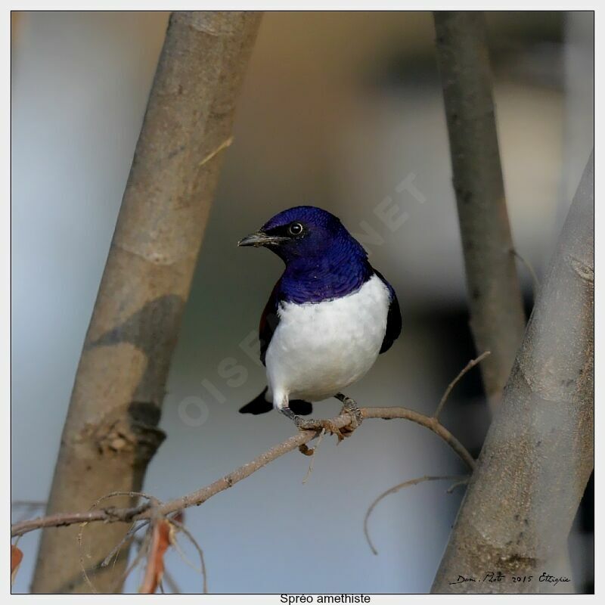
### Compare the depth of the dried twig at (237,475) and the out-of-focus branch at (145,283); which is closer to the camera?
The dried twig

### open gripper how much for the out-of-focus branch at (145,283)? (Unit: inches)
1.6 in

